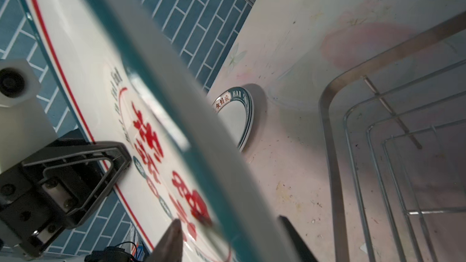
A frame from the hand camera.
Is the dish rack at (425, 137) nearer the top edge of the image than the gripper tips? Yes.
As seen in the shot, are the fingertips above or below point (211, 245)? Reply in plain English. The fingertips appear above point (211, 245) in the shot.
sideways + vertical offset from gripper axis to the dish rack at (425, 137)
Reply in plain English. It's 19.6 cm right and 2.6 cm down in the gripper's frame.
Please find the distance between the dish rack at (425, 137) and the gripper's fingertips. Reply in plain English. It's 22.4 cm.
